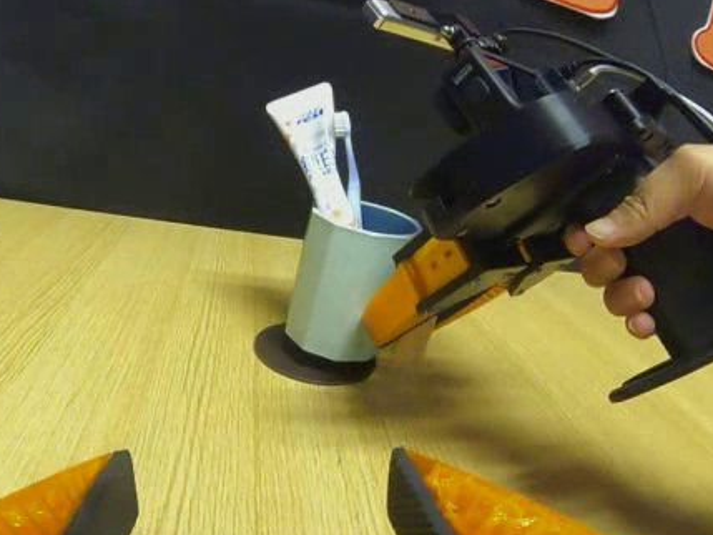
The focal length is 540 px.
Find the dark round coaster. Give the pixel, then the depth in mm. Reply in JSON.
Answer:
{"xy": [283, 366], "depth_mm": 384}

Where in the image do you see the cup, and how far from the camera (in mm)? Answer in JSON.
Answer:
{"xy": [338, 289], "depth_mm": 355}

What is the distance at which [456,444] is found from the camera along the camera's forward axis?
1.092 ft

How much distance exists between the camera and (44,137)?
21.48 inches

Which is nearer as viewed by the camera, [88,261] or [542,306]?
[88,261]

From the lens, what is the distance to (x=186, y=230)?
2.061 feet

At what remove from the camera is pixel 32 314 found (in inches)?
13.85

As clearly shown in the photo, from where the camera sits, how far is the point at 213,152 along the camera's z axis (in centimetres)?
60.3

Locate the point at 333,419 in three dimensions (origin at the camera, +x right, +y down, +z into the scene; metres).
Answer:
(-0.012, 0.113, 0.332)

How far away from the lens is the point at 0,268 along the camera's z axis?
40.8cm

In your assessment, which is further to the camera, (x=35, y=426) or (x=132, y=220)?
(x=132, y=220)

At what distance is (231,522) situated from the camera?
0.739 ft

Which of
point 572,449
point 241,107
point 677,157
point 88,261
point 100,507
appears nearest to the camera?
point 100,507

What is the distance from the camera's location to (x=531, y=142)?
195 mm

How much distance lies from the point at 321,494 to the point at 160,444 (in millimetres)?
94

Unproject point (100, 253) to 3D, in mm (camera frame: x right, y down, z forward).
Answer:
(-263, -13, 499)

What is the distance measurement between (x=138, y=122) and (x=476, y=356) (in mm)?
475

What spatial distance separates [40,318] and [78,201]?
304 millimetres

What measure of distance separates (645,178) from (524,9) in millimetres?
501
